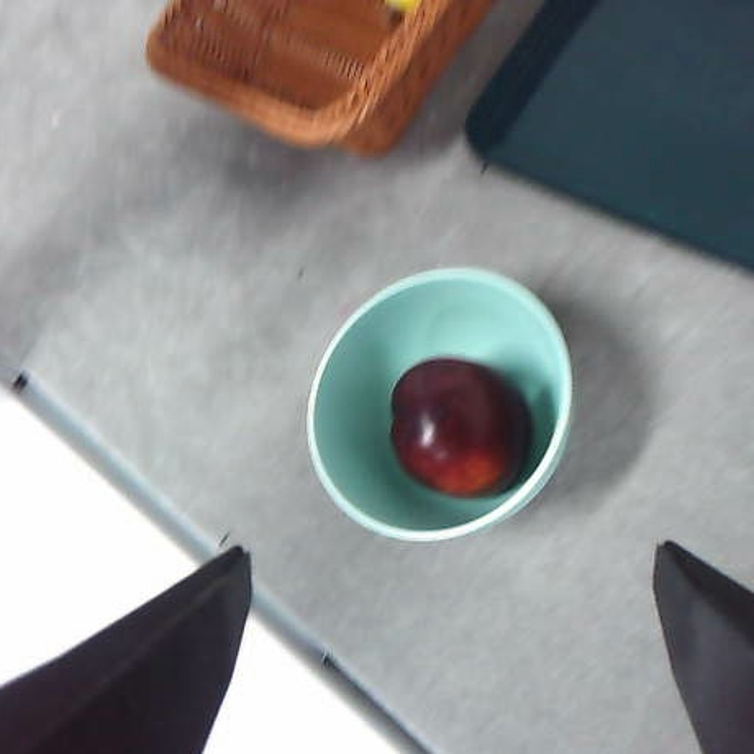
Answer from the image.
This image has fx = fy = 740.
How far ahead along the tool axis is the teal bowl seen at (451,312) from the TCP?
9.0 inches.
